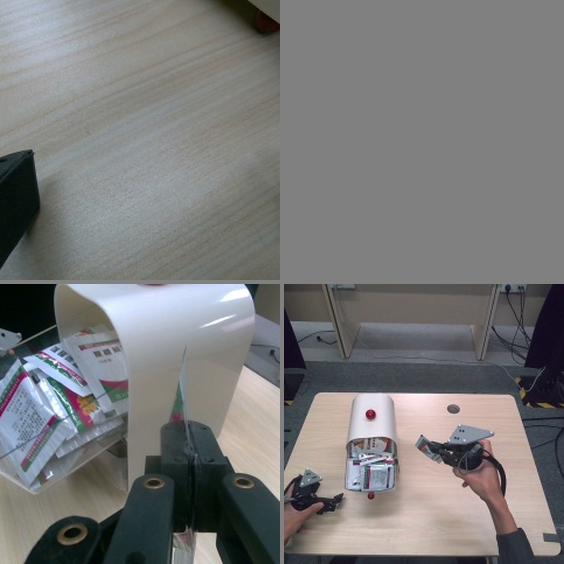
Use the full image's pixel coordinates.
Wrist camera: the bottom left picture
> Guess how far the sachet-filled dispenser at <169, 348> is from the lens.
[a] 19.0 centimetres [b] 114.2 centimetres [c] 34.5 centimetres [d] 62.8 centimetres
[a]
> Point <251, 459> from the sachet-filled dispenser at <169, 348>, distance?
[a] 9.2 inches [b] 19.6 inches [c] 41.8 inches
[a]
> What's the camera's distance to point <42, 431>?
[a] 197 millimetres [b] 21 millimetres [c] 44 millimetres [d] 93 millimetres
[a]
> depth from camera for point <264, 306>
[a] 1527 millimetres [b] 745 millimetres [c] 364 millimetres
[a]
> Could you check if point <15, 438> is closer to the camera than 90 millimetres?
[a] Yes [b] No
[b]
